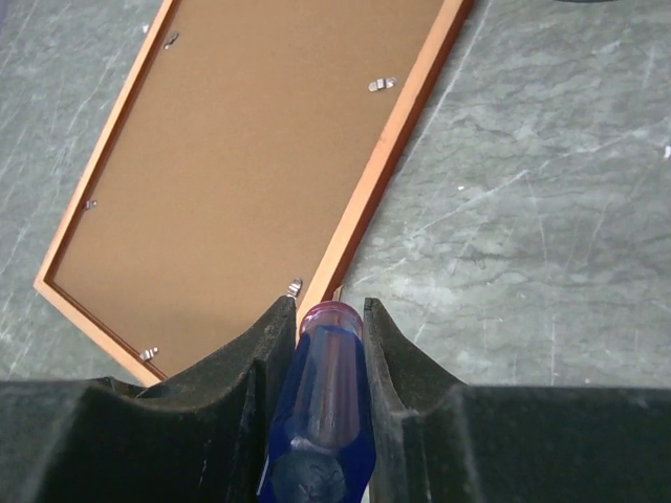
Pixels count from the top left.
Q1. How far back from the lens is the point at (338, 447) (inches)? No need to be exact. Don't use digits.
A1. four inches

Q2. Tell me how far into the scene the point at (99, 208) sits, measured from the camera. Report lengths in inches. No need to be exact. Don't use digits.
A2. nineteen inches

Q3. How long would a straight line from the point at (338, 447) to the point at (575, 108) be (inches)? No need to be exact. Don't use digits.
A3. twelve inches

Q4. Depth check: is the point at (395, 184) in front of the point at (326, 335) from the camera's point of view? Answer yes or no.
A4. no

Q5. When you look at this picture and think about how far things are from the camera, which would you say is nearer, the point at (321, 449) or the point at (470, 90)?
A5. the point at (321, 449)

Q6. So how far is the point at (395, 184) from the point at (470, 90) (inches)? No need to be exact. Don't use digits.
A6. four inches

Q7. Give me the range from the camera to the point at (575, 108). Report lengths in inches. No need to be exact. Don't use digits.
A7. twelve inches

